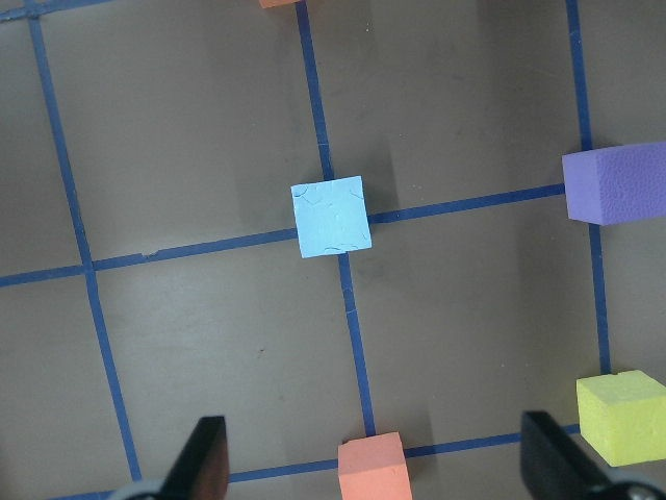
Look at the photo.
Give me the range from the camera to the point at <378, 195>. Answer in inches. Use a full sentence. The distance from the camera to the point at <378, 195> is 17.9 inches.
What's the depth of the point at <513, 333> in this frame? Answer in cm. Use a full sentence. Relative to the camera, the point at <513, 333> sits at a depth of 47.1 centimetres.
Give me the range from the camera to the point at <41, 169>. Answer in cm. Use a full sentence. The point at <41, 169> lies at roughly 45.5 centimetres from the camera.
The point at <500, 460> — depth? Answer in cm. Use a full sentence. Relative to the camera, the point at <500, 460> sits at a depth of 49.0 centimetres.
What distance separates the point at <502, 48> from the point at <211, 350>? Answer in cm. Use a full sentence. From the point at <502, 48> to the point at <211, 350> it is 39.2 centimetres.
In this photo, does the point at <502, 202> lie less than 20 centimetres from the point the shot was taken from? No
